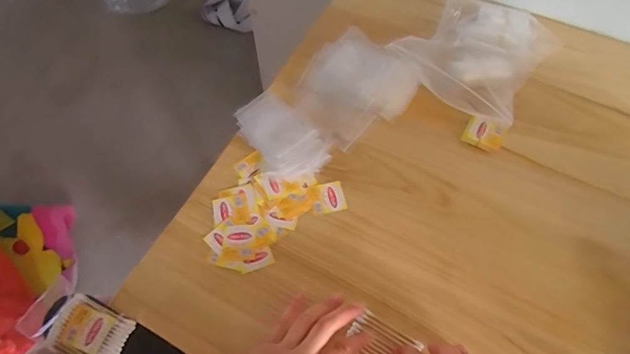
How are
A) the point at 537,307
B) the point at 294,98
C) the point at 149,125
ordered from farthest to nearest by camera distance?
1. the point at 149,125
2. the point at 294,98
3. the point at 537,307

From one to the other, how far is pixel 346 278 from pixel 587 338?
0.847ft

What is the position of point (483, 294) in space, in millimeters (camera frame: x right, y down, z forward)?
(186, 131, 461)

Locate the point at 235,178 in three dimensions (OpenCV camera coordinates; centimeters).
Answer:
(-10.2, 0.2, 53.4)

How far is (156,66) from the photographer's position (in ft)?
4.59

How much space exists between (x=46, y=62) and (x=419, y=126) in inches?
52.13

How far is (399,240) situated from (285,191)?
0.15 metres

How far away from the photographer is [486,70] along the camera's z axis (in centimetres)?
55.3

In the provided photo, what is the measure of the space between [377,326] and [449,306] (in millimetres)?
84

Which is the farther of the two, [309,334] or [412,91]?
[412,91]

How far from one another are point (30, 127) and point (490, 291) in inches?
57.35

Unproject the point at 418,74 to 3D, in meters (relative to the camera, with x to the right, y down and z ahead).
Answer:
(0.138, -0.138, 0.557)

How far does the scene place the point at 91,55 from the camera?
136.7 centimetres

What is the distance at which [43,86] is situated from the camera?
4.503ft

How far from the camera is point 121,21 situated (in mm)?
1389

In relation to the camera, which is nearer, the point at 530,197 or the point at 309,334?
the point at 309,334

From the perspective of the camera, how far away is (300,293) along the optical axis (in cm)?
43.6

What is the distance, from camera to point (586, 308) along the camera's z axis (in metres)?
0.45

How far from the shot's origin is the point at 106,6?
1.37 m

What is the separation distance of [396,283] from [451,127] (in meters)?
0.23

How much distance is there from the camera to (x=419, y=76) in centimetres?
55.8

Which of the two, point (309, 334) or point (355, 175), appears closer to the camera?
point (309, 334)

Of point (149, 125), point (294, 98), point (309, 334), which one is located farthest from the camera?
point (149, 125)
